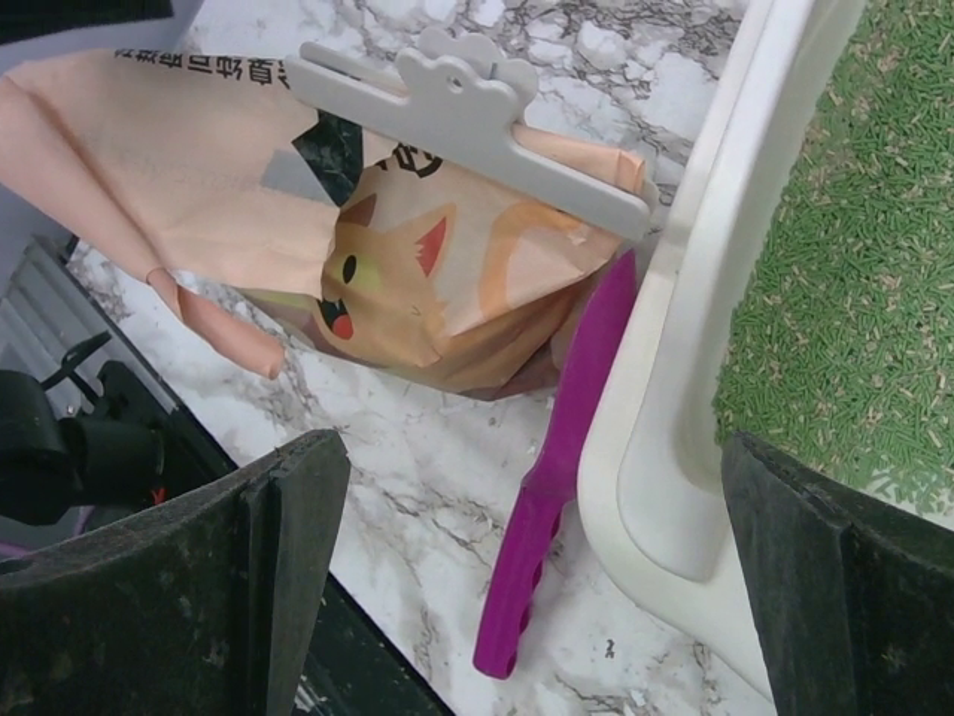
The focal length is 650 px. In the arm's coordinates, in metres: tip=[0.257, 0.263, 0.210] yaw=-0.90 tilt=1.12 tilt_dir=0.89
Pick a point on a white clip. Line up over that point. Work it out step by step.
White clip: pixel (447, 111)
Going straight down, the gripper lands at: (651, 461)
Error right in the image ≈ -0.049 m
Error up in the image ≈ 0.118 m
Image right, in the arm's axes = (cos(yaw), sin(yaw)) = (cos(-0.90), sin(-0.90)) = (0.622, -0.783)
Image up, in the arm's axes = (-sin(yaw), cos(yaw)) = (0.783, 0.622)
Move = error right × image right + error up × image up = -0.049 × (0.622, -0.783) + 0.118 × (0.783, 0.622) = (0.062, 0.112) m
New position = tip + move = (0.257, 0.263) + (0.062, 0.112) = (0.319, 0.375) m
Length of the move = √(0.062² + 0.112²) = 0.128 m
Lined up to begin with (within 0.02 m)? 0.128 ≥ 0.02, so no
